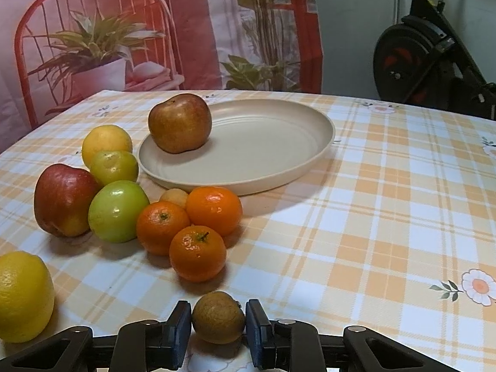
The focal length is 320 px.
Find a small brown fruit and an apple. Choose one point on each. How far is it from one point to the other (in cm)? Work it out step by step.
Small brown fruit: at (219, 317), depth: about 13.9 cm
Apple: at (180, 123), depth: about 30.3 cm
Gap in the image plane: about 15.0 cm
Depth gap = 30.3 - 13.9 = 16.4 cm
Distance = sqrt(gap in the image plane^2 + depth gap^2) = sqrt(15.0^2 + 16.4^2) = 22.2 cm
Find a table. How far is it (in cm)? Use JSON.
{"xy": [405, 199], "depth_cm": 23.1}
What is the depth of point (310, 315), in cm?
17.3
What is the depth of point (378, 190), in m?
0.245
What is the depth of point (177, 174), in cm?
30.7
